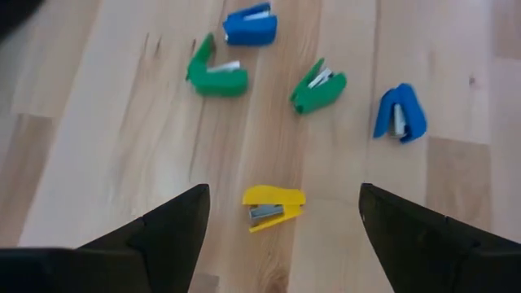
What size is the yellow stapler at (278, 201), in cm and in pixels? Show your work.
Real size ≈ 3.6 cm
Edges: (249, 211), (303, 193)
Size in the image = √((303 - 249)² + (211 - 193)²) = 57 px
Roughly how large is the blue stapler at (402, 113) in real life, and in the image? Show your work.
Real size ≈ 3.7 cm
Edges: (398, 138), (408, 85)
Size in the image = √((408 - 398)² + (138 - 85)²) = 54 px
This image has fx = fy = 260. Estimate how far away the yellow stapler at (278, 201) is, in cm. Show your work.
Distance from the camera = focal length · real size / size in the image = 260 · 3.6 / 57 = 16.4 cm
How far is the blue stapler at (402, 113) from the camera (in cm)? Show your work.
Distance from the camera = focal length · real size / size in the image = 260 · 3.7 / 54 = 17.8 cm
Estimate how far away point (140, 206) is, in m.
0.175
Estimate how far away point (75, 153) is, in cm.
18.1
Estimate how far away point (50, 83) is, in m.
0.191
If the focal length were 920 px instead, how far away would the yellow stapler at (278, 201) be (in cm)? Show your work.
Distance from the camera = focal length · real size / size in the image = 920 · 3.6 / 57 = 58.1 cm
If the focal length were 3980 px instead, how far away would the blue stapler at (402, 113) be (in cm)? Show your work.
Distance from the camera = focal length · real size / size in the image = 3980 · 3.7 / 54 = 272.7 cm
